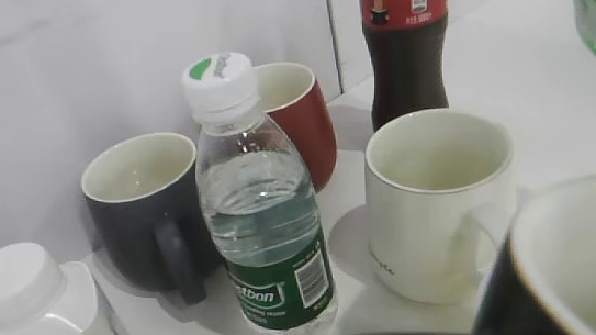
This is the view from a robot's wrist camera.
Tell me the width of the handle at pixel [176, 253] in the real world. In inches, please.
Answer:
0.6 inches
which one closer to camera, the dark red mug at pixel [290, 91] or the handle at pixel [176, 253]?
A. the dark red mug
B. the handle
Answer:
B
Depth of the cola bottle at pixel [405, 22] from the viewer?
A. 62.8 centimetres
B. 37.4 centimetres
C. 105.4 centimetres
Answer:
B
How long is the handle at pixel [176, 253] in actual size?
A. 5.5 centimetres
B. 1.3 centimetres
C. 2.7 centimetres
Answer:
A
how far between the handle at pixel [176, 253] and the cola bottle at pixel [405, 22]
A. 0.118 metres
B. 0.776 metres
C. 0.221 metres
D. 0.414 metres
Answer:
C
